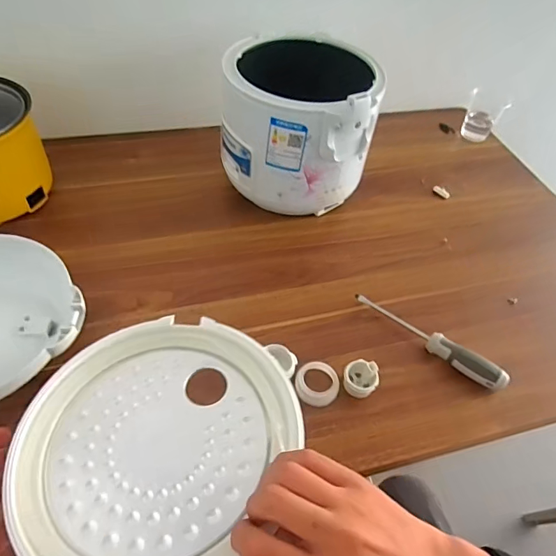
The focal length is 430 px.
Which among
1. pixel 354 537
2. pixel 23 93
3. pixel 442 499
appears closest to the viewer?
pixel 354 537

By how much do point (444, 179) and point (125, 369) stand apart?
0.586 meters

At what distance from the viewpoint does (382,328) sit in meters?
0.515

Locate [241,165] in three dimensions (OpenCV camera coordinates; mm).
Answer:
(-49, -149, 572)

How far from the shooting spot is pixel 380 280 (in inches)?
22.26

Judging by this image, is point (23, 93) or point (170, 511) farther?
point (23, 93)

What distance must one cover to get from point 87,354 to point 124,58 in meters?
0.564

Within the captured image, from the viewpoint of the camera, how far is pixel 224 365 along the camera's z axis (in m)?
0.360

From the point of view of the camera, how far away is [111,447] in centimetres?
31.5

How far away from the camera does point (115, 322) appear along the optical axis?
485mm

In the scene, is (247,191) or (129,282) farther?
(247,191)

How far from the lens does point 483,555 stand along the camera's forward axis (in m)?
0.280

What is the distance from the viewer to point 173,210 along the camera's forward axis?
63.9cm

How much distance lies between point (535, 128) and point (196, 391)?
4.818ft

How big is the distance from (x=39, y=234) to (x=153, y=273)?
0.160 m

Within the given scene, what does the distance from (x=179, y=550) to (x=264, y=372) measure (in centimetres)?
13.2

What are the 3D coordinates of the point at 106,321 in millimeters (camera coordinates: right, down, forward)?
(-193, 48, 484)

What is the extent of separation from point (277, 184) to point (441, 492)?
1016 millimetres

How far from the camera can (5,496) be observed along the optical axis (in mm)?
280

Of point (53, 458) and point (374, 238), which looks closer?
point (53, 458)

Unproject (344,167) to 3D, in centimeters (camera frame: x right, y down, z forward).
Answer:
(8.6, -14.3, 55.8)

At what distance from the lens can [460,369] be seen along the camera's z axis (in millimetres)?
468

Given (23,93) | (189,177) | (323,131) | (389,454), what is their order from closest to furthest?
(389,454), (323,131), (23,93), (189,177)
